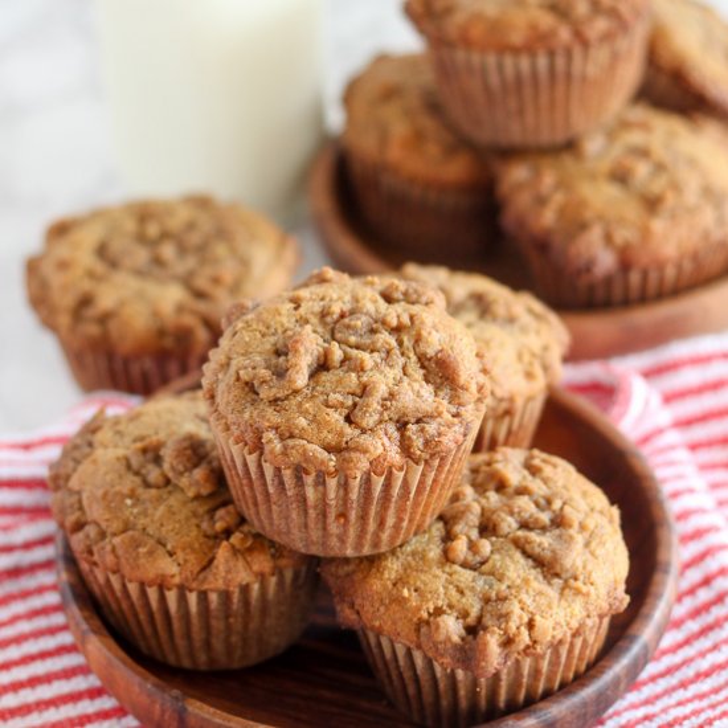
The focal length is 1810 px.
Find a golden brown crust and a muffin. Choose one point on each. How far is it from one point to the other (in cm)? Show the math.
Golden brown crust: pixel (494, 567), depth: about 46.7 cm
Muffin: pixel (346, 412), depth: about 45.0 cm
Offset across the image: about 5.5 cm
Depth offset = 46.7 - 45.0 = 1.7 cm
Distance = sqrt(offset across the image^2 + depth offset^2) = sqrt(5.5^2 + 1.7^2) = 5.8 cm
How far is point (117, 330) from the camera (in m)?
0.62
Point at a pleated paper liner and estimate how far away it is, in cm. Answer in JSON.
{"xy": [339, 500], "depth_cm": 45.6}
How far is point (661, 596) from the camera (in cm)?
49.2
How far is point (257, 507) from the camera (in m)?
0.47
